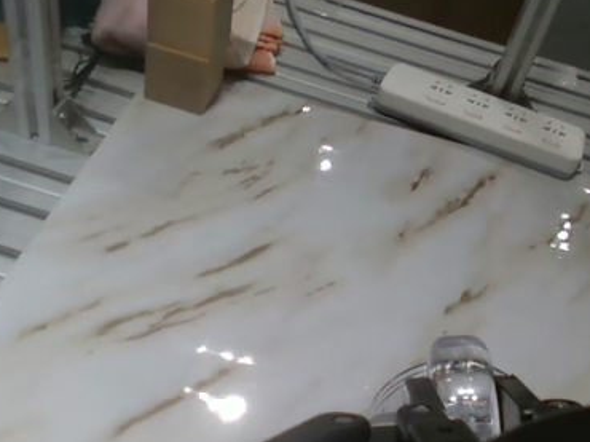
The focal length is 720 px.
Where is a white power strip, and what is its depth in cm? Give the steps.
Pixel: (426, 99)
Opposite edges: (381, 83), (580, 155)
Size in pixels = sqrt((580 - 381)^2 + (155 - 83)^2) = 212 px
Physical size: about 21.9 cm
Depth = focal length * physical size / size in pixels = 720 * 21.9 / 212 = 74.4 cm
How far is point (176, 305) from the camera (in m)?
0.524
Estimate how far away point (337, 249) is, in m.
0.600
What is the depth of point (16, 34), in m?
0.555
